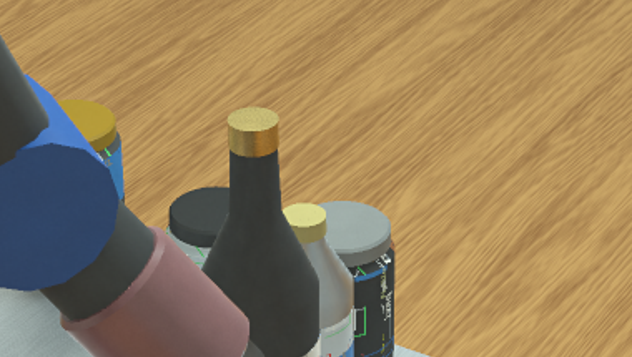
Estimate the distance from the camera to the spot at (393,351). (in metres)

The camera is separated from the spot at (393,351) by 1.41 m.

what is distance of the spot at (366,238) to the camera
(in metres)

The z-distance from the camera to the spot at (366,238) is 1.34 m.

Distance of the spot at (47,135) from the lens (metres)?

Judging by eye, the spot at (47,135) is 0.87 m from the camera.

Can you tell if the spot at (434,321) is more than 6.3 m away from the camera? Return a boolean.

False

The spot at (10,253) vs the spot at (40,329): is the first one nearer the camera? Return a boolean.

True

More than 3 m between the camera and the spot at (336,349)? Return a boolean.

False

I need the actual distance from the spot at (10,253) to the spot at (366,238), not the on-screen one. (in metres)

As the crow flies, the spot at (10,253) to the spot at (366,238) is 0.49 m.

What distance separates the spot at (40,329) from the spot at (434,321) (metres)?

Between the spot at (40,329) and the spot at (434,321), the distance is 1.24 m.

